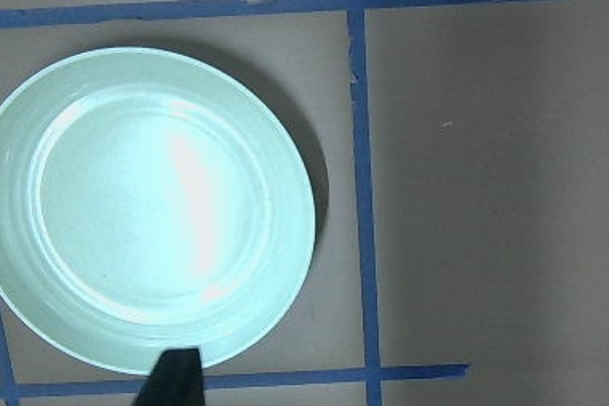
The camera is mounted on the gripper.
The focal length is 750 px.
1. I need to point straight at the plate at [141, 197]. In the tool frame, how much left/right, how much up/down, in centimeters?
Left by 15.4 cm, down by 2.8 cm.
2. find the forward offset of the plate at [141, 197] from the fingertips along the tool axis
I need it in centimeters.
Roughly 28.0 cm.
